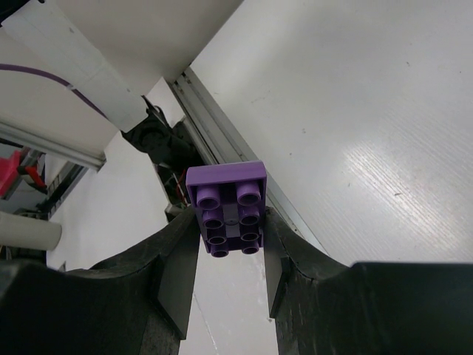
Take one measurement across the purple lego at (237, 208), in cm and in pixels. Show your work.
Real size ≈ 3.0 cm
Opposite edges: (195, 213), (265, 206)
Size in the image = √((265 − 195)² + (213 − 206)²) = 70 px
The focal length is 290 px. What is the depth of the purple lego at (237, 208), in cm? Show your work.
Depth = focal length × real size ÷ size in the image = 290 × 3.0 ÷ 70 = 12.4 cm
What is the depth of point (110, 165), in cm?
77.3
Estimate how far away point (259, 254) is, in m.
0.412
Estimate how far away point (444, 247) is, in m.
0.292
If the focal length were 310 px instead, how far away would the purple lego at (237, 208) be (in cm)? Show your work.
Depth = focal length × real size ÷ size in the image = 310 × 3.0 ÷ 70 = 13.3 cm
